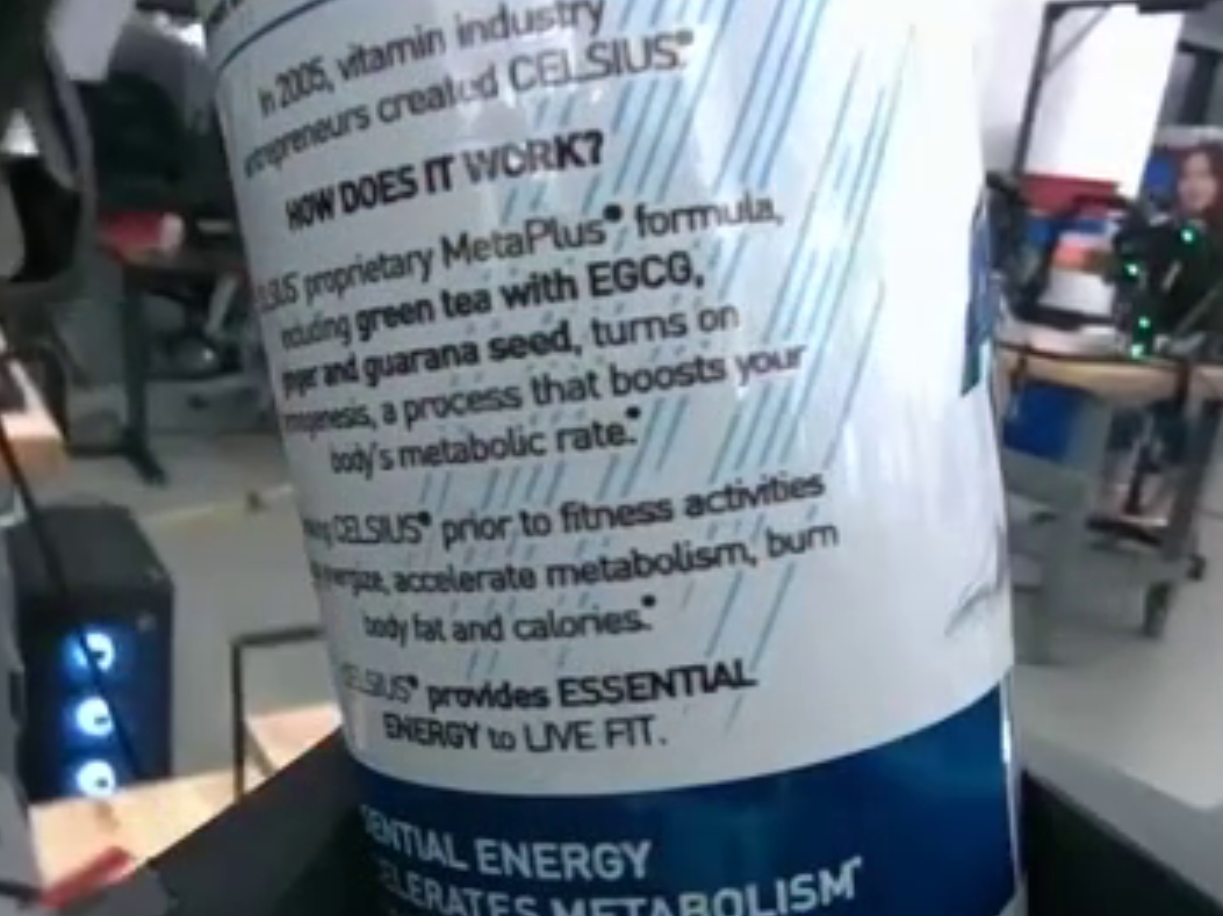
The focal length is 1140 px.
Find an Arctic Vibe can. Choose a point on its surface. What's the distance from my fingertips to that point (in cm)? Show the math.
Where the fingertips would meet: at (714, 781), depth ≈ 10.9 cm
Arctic Vibe can: at (614, 175), depth ≈ 6.8 cm
Ahead = object depth - fingertip depth = 6.8 - 10.9 = -4.1 cm
Right of the fingertips ≈ -1.0 cm
Down from the fingertips ≈ -4.3 cm
Total distance = √(ahead² + right² + down²) = √((-4.1)² + (-1.0)² + (-4.3)²) = 6.0 cm
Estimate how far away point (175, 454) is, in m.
4.324
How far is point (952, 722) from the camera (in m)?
0.079
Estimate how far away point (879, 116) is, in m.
0.072
